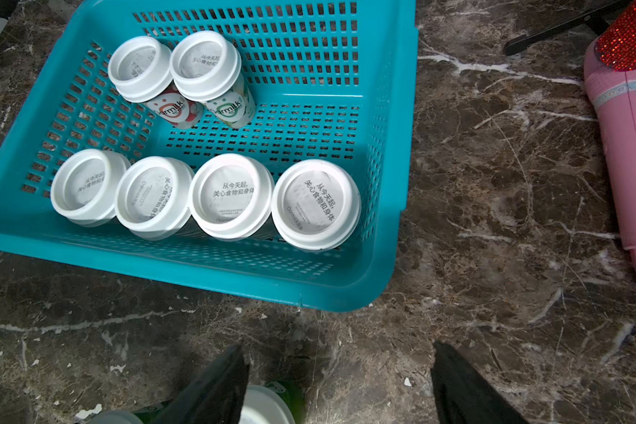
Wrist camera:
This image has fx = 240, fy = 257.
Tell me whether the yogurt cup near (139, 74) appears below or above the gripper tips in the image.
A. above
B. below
A
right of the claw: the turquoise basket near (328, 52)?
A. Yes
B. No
B
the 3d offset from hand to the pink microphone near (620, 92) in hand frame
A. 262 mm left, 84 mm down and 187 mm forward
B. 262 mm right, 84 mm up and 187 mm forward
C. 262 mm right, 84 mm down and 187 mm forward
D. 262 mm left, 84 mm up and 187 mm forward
B
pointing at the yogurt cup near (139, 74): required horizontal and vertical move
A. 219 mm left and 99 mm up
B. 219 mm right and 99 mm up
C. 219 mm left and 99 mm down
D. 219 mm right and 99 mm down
A
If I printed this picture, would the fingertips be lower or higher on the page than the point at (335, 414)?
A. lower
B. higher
B
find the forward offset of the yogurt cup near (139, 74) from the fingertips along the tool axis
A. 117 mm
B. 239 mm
B
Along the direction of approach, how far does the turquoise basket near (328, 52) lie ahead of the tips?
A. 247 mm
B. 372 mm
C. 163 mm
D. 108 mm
A
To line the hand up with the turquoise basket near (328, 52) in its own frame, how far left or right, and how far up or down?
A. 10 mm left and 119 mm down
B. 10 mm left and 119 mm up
B
